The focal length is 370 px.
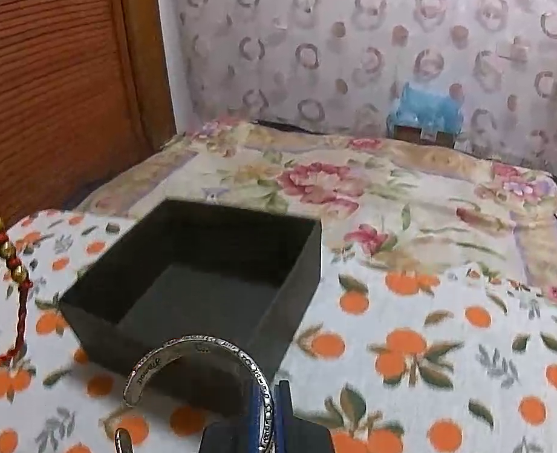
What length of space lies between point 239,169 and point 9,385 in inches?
40.13

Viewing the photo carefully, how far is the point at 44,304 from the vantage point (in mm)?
275

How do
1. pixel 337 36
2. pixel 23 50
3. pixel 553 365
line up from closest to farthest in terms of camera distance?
pixel 553 365 < pixel 23 50 < pixel 337 36

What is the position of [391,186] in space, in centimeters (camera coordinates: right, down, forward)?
(32.5, -12.4, 104.8)

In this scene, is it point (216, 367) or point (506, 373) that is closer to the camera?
point (216, 367)

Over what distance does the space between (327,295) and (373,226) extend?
621 millimetres

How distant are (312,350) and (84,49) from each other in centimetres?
118.9

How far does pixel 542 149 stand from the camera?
5.190 ft

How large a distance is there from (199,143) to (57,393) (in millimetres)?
1188

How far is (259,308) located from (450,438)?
0.508 ft

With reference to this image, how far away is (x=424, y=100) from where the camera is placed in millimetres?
1767

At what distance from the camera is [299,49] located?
1889mm

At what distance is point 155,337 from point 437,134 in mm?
1766

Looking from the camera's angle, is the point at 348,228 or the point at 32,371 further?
the point at 348,228

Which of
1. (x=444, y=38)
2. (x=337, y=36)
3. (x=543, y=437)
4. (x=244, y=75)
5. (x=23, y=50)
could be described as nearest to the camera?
(x=543, y=437)

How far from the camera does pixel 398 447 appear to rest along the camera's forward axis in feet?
0.543

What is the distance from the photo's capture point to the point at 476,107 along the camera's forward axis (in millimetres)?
1685

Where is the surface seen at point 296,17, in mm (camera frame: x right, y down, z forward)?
(103, -1141, 1794)

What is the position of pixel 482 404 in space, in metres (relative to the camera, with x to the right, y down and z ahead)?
(0.125, 0.100, 0.181)

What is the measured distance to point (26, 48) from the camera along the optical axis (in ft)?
2.548

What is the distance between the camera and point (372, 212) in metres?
0.920

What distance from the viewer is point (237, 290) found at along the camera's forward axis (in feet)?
0.904

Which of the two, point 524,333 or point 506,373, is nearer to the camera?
point 506,373
